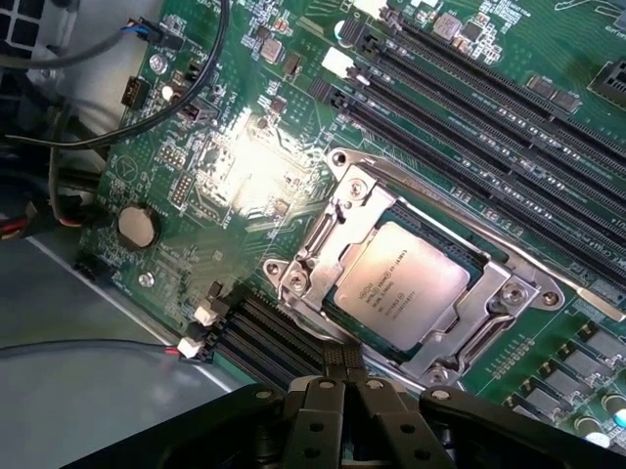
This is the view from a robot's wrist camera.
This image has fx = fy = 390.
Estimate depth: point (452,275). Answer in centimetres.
Approximately 14.0cm
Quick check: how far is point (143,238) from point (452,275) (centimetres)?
Approximately 13.7cm
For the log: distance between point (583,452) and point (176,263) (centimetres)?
Approximately 16.4cm
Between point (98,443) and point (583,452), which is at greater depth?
Point (98,443)
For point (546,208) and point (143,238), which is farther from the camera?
Point (143,238)
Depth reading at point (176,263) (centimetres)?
Approximately 18.4cm
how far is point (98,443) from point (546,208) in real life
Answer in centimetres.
Approximately 17.8cm
